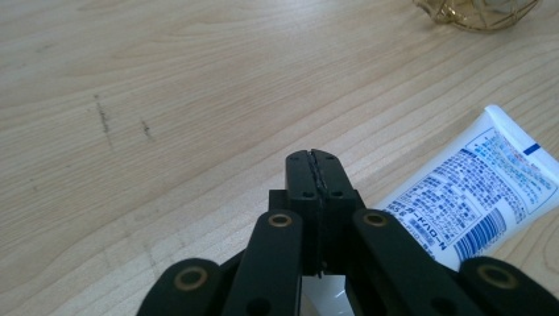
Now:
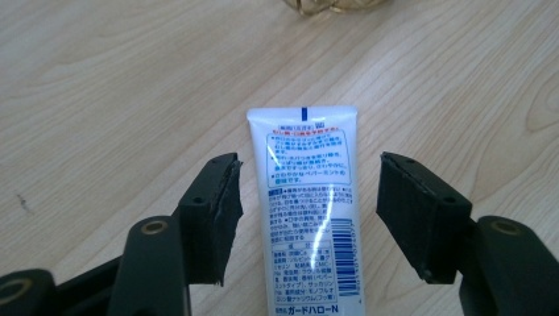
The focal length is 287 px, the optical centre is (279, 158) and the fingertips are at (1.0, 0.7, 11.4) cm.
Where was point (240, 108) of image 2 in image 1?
[364, 90]
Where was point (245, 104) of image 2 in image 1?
[370, 87]
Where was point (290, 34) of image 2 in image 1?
[414, 39]
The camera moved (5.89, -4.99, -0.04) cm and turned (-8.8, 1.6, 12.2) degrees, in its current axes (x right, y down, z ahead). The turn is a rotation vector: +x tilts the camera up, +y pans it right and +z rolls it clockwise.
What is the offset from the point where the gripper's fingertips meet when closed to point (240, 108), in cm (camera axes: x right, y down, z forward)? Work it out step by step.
Match in image 1: (364, 90)
Lens distortion: small
With the camera's turn undone = (364, 90) rotated by (8.8, -1.6, -12.2) degrees = (338, 26)
Disparity in x = 338 − 240 = 98 px
Pixels from centre = 338 − 279 = 59 px
Depth = (focal length × move right − pixels from centre × move ahead) ÷ disparity = (287 × 5.89 − 59 × (-0.04)) ÷ 98 = (1690.43 − (-2.36)) ÷ 98 = 1692.79 ÷ 98 = 17.3 cm
Right of the camera = (x − centre x) × depth ÷ focal length = (240 − 279) × 17.3 ÷ 287 = -2.4 cm
Down from the camera = (y − centre y) × depth ÷ focal length = (108 − 158) × 17.3 ÷ 287 = -3.0 cm
From the fingertips = (right, down, depth) − fingertips = (-2.4, -3.0, 17.3) − (1.0, 0.7, 11.4) = (-3.4, -3.7, 5.9) cm
Is that point where the fingertips would close? no
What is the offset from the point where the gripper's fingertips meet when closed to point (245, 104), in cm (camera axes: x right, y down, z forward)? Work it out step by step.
Match in image 1: (370, 87)
Lens distortion: small
With the camera's turn undone = (370, 87) rotated by (8.8, -1.6, -12.2) degrees = (344, 21)
Disparity in x = 344 − 245 = 99 px
Pixels from centre = 344 − 279 = 65 px
Depth = (focal length × move right − pixels from centre × move ahead) ÷ disparity = (287 × 5.89 − 65 × (-0.04)) ÷ 99 = (1690.43 − (-2.6)) ÷ 99 = 1693.03 ÷ 99 = 17.1 cm
Right of the camera = (x − centre x) × depth ÷ focal length = (245 − 279) × 17.1 ÷ 287 = -2.0 cm
Down from the camera = (y − centre y) × depth ÷ focal length = (104 − 158) × 17.1 ÷ 287 = -3.2 cm
From the fingertips = (right, down, depth) − fingertips = (-2.0, -3.2, 17.1) − (1.0, 0.7, 11.4) = (-3.0, -3.9, 5.7) cm
Is that point where the fingertips would close? no
